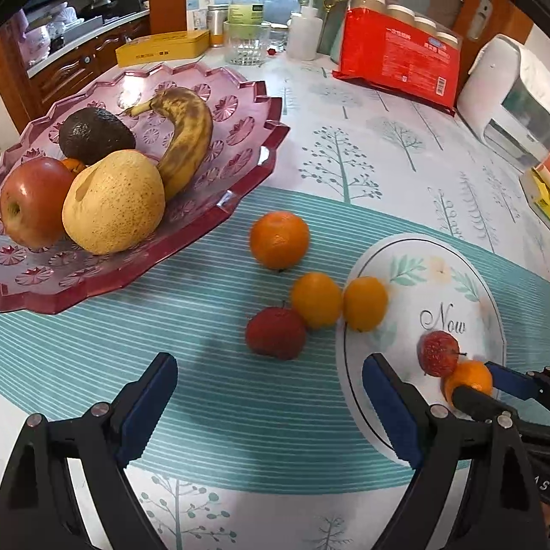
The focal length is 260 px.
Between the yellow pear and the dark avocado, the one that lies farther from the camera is the dark avocado.
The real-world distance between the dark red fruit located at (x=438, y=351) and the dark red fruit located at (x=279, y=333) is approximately 4 inches.
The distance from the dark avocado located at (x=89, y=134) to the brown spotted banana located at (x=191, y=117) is 4 inches.
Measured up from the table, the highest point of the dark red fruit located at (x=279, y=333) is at 1 inch.
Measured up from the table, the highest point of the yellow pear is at 3 inches.
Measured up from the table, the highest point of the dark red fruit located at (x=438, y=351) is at 1 inch.
